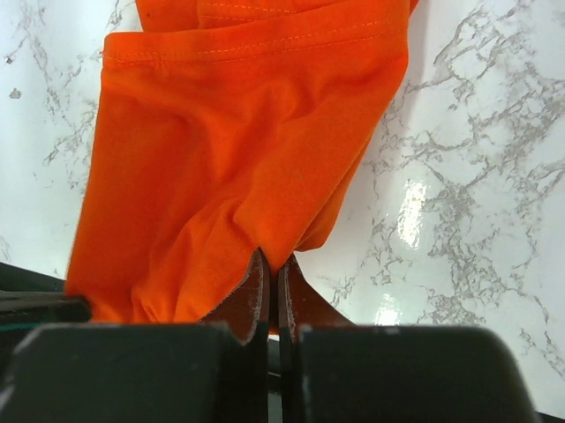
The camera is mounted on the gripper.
* **lens-to-surface at (39, 223) distance:** 27.4 cm
* **sensor-to-surface at (314, 198) distance:** 14.3 cm
* **shallower of the surface at (126, 235) and the surface at (344, 239):** the surface at (126, 235)
